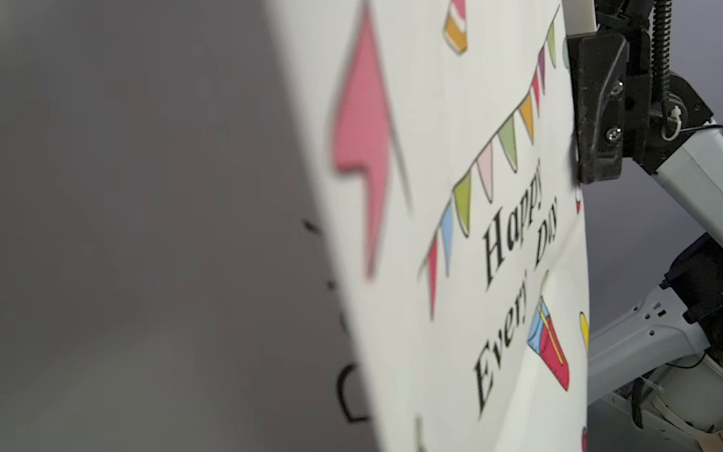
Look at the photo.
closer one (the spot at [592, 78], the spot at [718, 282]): The spot at [592, 78].
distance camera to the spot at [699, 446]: 73.4cm.
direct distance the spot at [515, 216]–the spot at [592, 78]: 13.0cm.
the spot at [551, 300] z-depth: 18.5cm.
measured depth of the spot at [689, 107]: 30.5cm.
